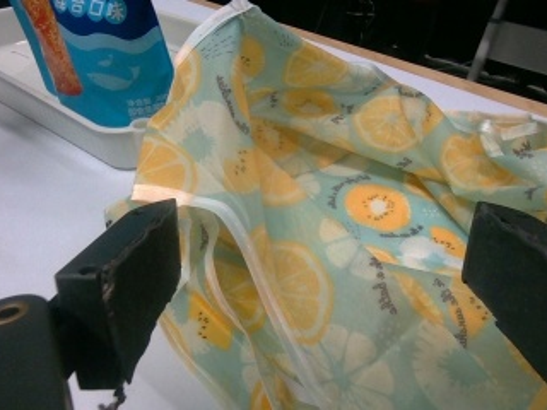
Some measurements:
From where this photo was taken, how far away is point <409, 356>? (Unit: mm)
142 millimetres
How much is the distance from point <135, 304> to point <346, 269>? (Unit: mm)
104 millimetres
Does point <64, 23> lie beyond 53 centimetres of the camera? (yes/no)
no
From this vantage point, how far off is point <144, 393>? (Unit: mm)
166 millimetres
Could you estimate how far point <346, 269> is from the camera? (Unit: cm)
15.9 centimetres
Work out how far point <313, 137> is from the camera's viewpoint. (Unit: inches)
10.9 inches
